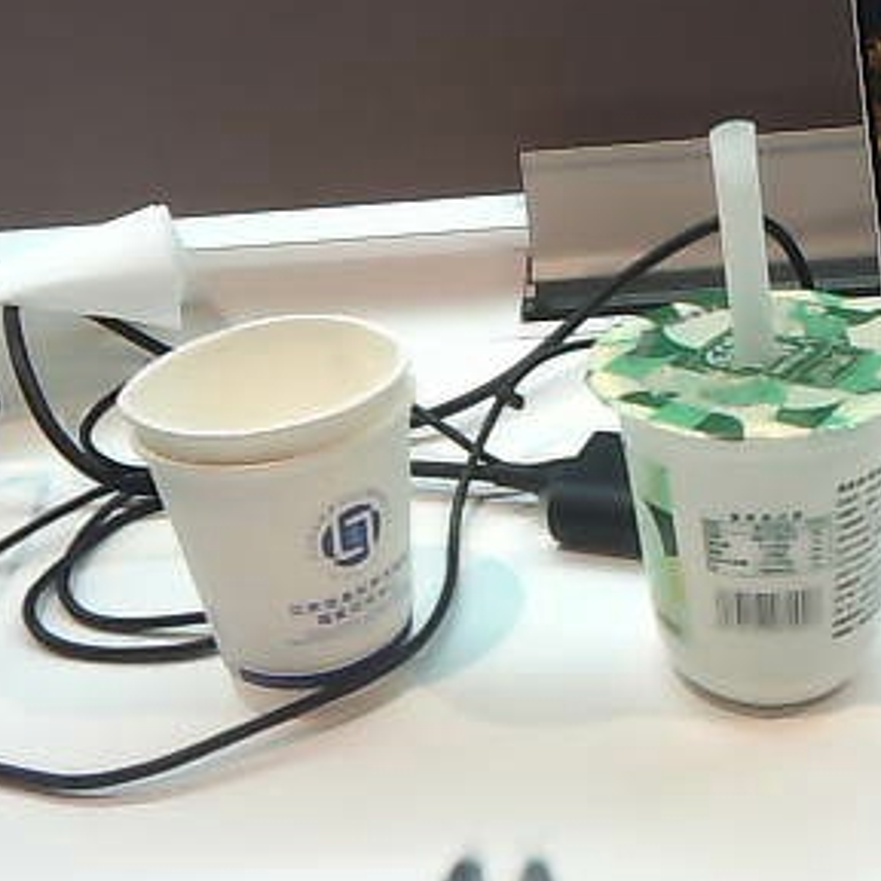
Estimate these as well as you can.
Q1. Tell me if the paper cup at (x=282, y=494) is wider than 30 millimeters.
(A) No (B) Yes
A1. B

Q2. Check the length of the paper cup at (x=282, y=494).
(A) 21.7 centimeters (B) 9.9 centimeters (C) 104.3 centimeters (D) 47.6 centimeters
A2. B

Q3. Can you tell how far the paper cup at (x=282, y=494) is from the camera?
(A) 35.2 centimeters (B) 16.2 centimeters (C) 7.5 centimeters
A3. A

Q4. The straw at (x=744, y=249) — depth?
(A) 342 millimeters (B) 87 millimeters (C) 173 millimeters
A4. A

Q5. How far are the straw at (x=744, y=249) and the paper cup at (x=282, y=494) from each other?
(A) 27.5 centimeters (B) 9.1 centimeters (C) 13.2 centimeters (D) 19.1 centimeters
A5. C

